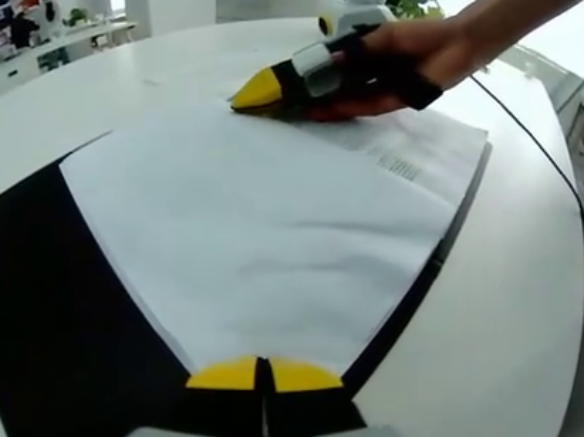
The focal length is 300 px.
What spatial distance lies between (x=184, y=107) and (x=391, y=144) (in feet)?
0.73

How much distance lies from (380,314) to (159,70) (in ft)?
1.70

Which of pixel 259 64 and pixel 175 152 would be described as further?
pixel 259 64

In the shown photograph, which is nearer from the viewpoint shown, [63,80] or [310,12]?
[63,80]

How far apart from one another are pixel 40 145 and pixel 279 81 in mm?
292

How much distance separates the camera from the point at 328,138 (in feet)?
0.83

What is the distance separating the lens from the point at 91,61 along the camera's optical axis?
1.955ft

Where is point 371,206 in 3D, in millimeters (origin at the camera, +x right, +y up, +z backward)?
(53, 8, -193)

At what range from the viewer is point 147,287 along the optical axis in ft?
0.46

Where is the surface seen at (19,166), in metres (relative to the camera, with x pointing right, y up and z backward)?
(-0.299, 0.059, -0.224)

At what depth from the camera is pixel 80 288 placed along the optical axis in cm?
13.5

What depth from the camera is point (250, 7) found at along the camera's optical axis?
2718 millimetres

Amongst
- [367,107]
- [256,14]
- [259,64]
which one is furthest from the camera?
[256,14]

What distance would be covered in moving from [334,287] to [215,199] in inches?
3.82

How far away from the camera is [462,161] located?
0.804 ft

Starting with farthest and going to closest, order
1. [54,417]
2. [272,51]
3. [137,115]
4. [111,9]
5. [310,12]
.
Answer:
[111,9]
[310,12]
[272,51]
[137,115]
[54,417]

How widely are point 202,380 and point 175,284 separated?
0.07 meters

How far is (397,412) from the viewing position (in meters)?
0.10

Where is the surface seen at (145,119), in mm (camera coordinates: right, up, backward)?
(-156, 108, -283)

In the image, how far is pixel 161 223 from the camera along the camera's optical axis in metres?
0.17

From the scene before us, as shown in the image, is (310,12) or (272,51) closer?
(272,51)

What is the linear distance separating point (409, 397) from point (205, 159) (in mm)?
212

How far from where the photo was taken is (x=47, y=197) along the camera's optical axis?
18.9cm
